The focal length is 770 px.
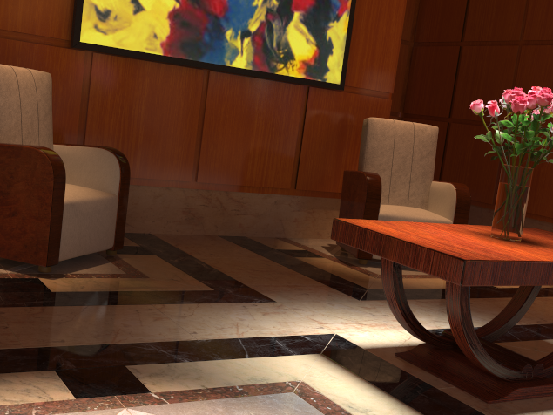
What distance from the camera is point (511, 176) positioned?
115 inches

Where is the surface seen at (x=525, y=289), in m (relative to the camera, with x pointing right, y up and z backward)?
(1.08, -0.36, -3.34)

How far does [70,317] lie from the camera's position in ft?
10.1

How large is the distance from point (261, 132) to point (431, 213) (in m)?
1.31

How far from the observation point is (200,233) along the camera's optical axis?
5.39 m

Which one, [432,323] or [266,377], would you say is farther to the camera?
[432,323]

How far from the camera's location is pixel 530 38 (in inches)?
287

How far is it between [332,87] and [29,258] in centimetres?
272

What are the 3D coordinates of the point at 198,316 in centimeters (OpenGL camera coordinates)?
(-33, -47, -333)

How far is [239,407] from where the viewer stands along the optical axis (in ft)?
7.76

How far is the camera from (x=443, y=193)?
5252 millimetres

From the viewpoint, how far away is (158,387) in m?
2.45

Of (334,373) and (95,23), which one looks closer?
(334,373)

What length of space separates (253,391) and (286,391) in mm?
116

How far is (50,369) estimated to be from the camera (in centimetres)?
249

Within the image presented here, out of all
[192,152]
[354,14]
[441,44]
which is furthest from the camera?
[441,44]

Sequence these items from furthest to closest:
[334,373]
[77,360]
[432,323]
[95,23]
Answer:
1. [95,23]
2. [432,323]
3. [334,373]
4. [77,360]

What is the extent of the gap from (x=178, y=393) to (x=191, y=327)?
738 millimetres

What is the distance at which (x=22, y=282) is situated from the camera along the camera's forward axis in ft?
11.5

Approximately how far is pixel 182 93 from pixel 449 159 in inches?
155

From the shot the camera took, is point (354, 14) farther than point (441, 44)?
No

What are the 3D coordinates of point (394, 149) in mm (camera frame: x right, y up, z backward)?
(830, 405, -5399)

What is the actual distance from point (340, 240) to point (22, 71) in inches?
82.9
